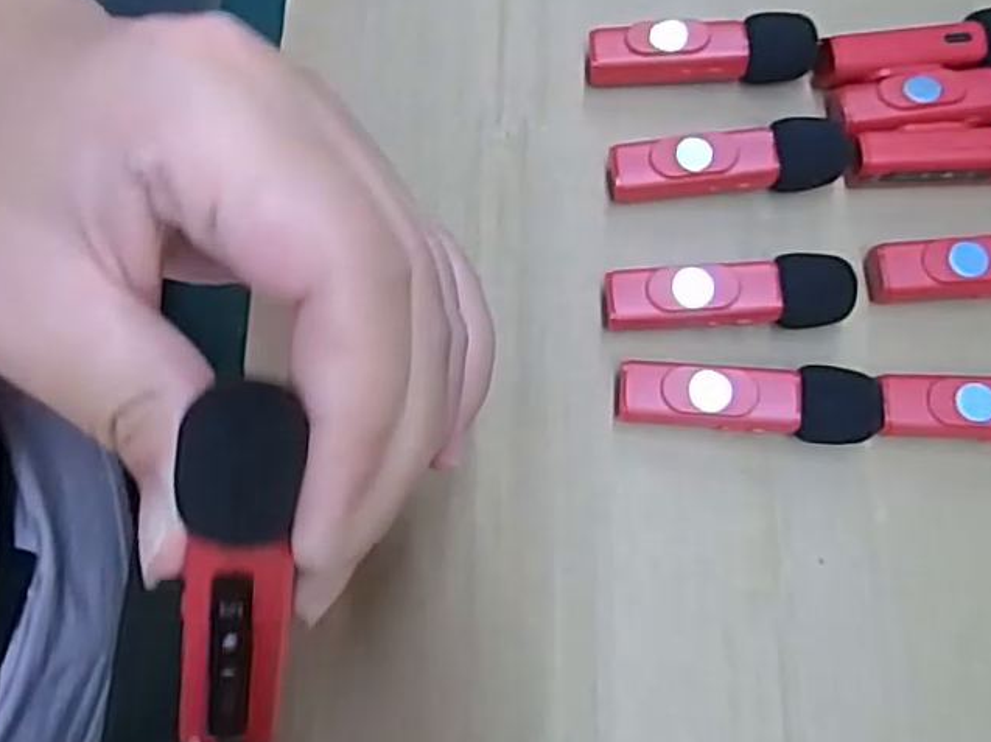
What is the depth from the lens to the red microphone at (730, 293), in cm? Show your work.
Edge pixels: (602, 294), (858, 291)
Real span across the view: about 6.9 cm
Apparent span = sqrt((858 - 602)^2 + (294 - 291)^2) = 256 px
Focal length: about 900 px
Depth = focal length * real span / apparent span = 900 * 6.9 / 256 = 24.3 cm
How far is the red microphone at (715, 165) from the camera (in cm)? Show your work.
Edge pixels: (607, 167), (853, 151)
Real span across the view: about 7.0 cm
Apparent span = sqrt((853 - 607)^2 + (167 - 151)^2) = 247 px
Depth = focal length * real span / apparent span = 900 * 7.0 / 247 = 25.5 cm
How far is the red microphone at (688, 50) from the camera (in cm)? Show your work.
Edge pixels: (585, 54), (820, 50)
Real span across the view: about 6.9 cm
Apparent span = sqrt((820 - 585)^2 + (54 - 50)^2) = 235 px
Depth = focal length * real span / apparent span = 900 * 6.9 / 235 = 26.4 cm
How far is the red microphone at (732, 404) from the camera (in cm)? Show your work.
Edge pixels: (615, 388), (884, 411)
Real span across the view: about 7.0 cm
Apparent span = sqrt((884 - 615)^2 + (411 - 388)^2) = 270 px
Depth = focal length * real span / apparent span = 900 * 7.0 / 270 = 23.3 cm
